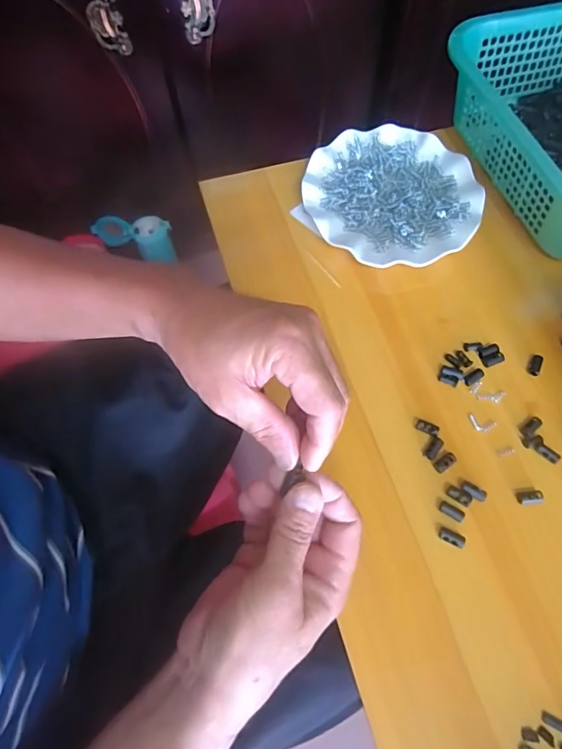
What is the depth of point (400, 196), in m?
0.484
